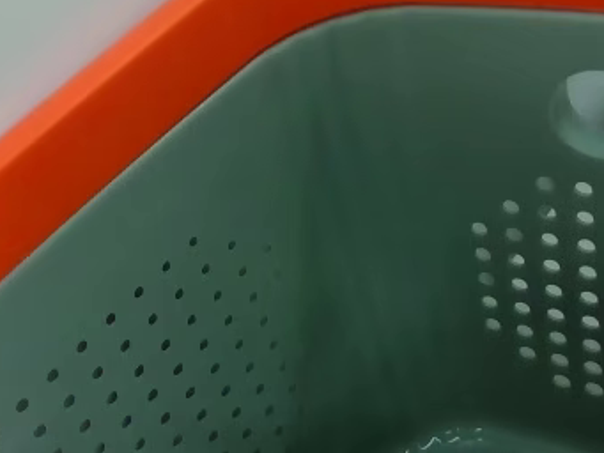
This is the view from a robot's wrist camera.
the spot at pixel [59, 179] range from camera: 23.4 cm.
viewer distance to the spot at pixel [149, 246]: 25.9 cm.
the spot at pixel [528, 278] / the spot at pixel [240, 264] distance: 8.1 cm.
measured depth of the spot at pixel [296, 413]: 32.5 cm.
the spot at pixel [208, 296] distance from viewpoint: 28.0 cm.
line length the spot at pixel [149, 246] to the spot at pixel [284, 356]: 7.0 cm.
